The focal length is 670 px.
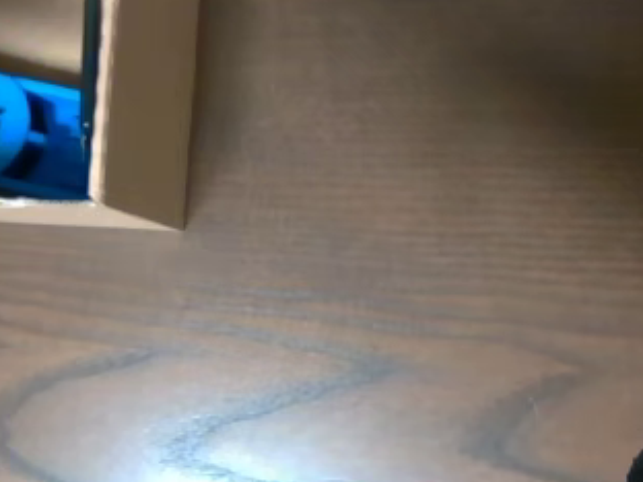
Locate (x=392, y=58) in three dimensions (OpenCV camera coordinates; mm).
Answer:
(33, -86, 318)

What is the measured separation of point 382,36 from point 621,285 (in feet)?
0.519

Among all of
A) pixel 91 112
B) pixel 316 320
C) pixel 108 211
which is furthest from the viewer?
pixel 316 320

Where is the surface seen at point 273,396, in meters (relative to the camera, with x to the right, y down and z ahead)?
(-0.023, 0.072, 0.309)

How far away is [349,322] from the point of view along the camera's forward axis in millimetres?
309

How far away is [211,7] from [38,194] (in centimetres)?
12.3

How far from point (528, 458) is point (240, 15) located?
0.247m

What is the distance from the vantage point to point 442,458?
11.84 inches

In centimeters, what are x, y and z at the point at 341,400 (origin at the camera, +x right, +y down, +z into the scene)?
(0.9, 7.3, 30.6)

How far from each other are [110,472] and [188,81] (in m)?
0.189

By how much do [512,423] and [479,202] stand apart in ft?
0.329

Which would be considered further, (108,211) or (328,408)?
(328,408)

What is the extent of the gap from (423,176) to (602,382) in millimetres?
122

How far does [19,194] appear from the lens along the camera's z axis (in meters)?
0.302

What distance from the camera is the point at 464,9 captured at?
31.7cm

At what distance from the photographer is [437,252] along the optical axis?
0.309m

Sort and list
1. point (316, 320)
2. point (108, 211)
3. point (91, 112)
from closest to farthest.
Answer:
point (108, 211)
point (91, 112)
point (316, 320)

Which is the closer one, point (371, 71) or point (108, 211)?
point (108, 211)

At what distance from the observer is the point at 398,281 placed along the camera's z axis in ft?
1.014

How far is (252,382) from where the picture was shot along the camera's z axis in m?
0.310

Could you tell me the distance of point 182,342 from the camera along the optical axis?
1.032 ft

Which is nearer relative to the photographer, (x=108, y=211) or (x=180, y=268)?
(x=108, y=211)

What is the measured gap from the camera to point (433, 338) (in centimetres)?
30.6
